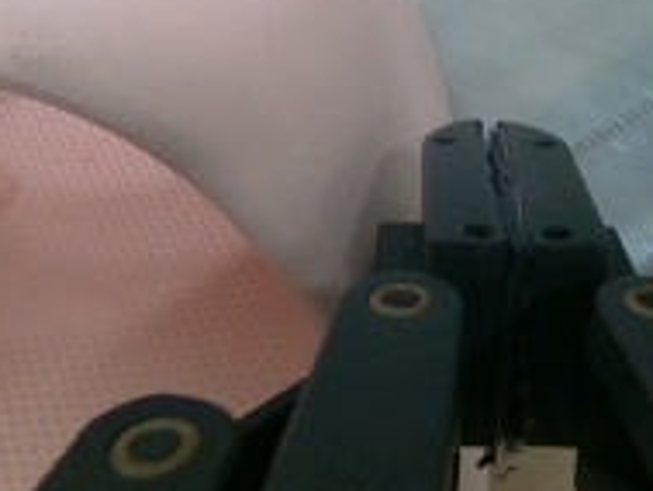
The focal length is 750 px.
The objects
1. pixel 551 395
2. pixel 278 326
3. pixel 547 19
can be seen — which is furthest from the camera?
pixel 547 19

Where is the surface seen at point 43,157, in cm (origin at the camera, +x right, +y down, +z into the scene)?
(-5.6, -1.8, 16.0)

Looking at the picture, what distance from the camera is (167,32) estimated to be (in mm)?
82

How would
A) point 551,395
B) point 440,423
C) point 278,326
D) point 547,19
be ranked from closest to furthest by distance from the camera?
point 440,423 → point 551,395 → point 278,326 → point 547,19

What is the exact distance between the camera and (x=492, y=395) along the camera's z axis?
8.1 centimetres

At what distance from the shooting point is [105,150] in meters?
0.161

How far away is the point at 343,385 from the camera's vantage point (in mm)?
64

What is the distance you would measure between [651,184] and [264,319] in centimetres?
7.8

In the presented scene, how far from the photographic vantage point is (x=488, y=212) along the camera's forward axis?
84 mm

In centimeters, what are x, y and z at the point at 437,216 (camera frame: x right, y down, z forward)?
(1.3, -0.3, 8.5)

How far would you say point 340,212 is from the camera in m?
0.096

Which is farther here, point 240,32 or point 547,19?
point 547,19

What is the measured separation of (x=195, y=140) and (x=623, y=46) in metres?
0.110

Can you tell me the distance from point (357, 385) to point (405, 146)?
0.059 metres

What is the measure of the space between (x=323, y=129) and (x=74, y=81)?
29 millimetres

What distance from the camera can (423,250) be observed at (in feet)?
0.282

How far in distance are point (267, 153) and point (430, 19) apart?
95 millimetres

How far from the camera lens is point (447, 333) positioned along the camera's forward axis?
0.069 meters

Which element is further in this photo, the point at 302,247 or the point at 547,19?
the point at 547,19

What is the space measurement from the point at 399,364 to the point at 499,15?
0.120 meters

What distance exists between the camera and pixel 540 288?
78mm

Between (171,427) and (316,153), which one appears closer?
(171,427)

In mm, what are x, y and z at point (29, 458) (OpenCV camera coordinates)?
(-47, 34, 133)
